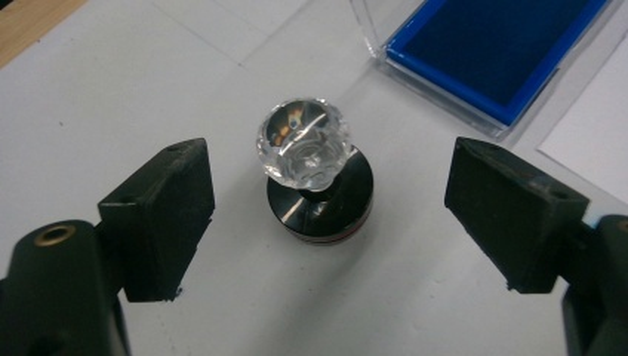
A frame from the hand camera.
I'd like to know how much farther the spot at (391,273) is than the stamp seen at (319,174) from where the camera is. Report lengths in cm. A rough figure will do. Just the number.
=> 5
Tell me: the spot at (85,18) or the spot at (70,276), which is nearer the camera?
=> spot at (70,276)
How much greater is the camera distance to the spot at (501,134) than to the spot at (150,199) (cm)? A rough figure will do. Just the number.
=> 11
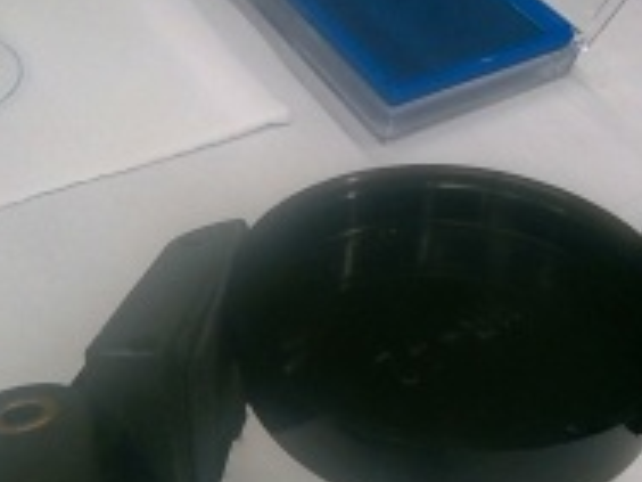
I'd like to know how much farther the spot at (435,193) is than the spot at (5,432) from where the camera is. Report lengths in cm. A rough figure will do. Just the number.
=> 5
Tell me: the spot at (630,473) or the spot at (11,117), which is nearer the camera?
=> spot at (630,473)
